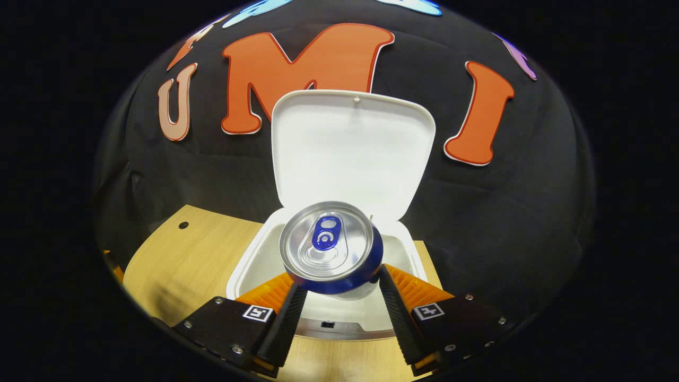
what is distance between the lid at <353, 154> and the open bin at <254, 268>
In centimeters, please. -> Roughly 17.9 cm in a straight line.
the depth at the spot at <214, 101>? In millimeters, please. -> Its depth is about 239 mm.
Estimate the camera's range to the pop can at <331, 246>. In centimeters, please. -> About 9.5 cm from the camera.
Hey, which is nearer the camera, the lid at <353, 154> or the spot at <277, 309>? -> It looks like the spot at <277, 309> is nearer.
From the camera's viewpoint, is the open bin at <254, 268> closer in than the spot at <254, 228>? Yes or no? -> Yes
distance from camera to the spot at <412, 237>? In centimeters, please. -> Approximately 49.5 cm.
